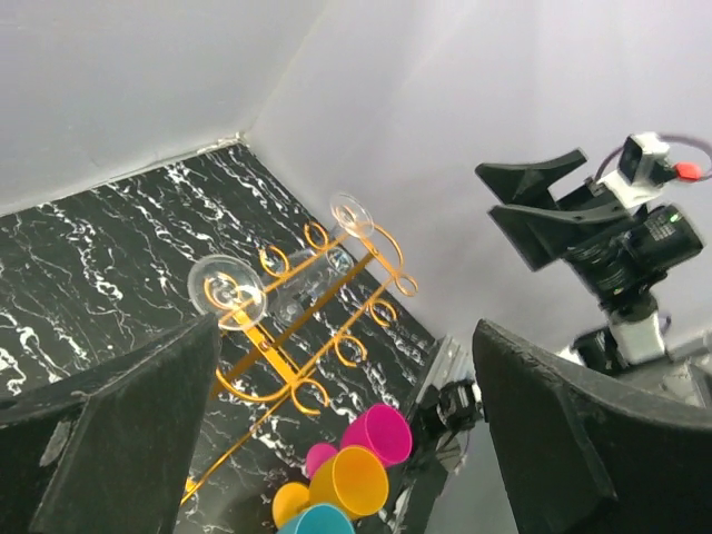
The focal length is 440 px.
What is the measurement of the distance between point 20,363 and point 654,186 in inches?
29.73

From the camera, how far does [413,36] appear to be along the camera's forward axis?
2.833 ft

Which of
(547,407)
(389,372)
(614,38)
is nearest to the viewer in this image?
(547,407)

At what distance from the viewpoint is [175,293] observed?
736mm

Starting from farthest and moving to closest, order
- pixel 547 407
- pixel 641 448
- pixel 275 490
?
pixel 275 490, pixel 547 407, pixel 641 448

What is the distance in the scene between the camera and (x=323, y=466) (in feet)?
1.793

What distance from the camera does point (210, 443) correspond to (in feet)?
2.053

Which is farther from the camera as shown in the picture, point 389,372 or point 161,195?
point 389,372

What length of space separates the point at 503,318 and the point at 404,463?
16.79 inches

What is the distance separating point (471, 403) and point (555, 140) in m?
0.519

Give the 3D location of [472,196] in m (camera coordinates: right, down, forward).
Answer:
(0.269, -0.159, 0.943)

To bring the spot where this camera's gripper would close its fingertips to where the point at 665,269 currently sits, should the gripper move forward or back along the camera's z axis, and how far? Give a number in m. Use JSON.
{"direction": "forward", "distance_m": 0.326}

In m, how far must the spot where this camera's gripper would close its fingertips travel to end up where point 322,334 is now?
0.740

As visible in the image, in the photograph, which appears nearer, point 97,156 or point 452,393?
point 97,156

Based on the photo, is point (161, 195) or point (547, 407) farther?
point (161, 195)

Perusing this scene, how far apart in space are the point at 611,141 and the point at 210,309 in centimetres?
77.5

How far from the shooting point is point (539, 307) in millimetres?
984

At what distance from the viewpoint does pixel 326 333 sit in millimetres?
888

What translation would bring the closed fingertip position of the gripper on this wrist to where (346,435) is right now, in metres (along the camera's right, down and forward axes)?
(0.000, 0.216, 0.469)

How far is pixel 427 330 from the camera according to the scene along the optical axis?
1.097 meters

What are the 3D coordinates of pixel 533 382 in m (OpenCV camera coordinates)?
(0.041, 0.025, 0.097)

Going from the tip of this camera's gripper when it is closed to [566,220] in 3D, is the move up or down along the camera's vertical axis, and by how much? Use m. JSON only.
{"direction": "up", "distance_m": 0.065}

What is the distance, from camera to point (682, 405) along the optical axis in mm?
76

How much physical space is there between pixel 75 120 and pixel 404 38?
620 millimetres

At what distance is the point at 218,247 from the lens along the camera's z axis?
851 millimetres

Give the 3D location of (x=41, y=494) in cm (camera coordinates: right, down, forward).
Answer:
(-4.6, 3.4, 6.5)

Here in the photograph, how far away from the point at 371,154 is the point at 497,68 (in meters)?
0.320
